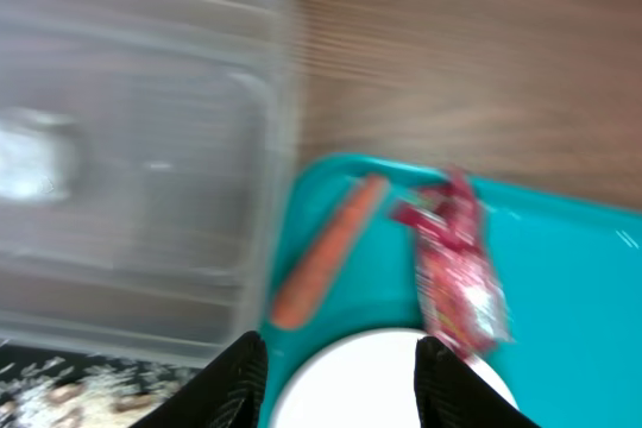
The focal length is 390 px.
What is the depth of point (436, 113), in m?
0.29
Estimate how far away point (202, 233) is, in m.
0.29
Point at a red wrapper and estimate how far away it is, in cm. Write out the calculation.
Location: (461, 295)
Edge pixels: (430, 188), (478, 352)
Size in the image = √((478 − 430)² + (352 − 188)²) = 171 px
Actual size ≈ 12.3 cm
Distance = focal length × actual size / size in the image = 390 × 12.3 / 171 = 28.1 cm
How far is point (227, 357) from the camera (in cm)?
7.8
